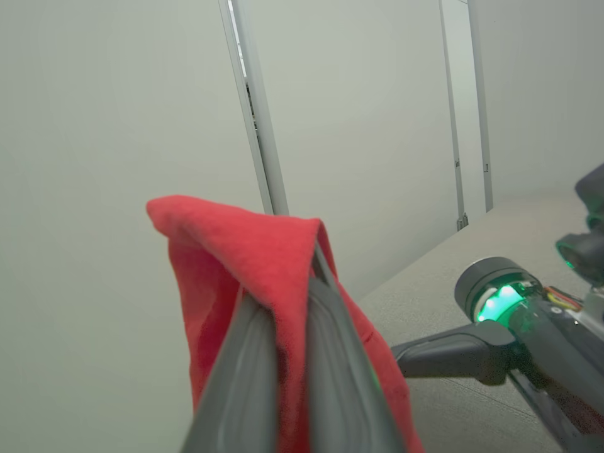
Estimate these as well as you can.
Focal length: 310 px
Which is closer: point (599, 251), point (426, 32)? point (599, 251)
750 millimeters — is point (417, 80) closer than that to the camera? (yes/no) No.
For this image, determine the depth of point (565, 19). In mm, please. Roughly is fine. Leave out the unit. 904
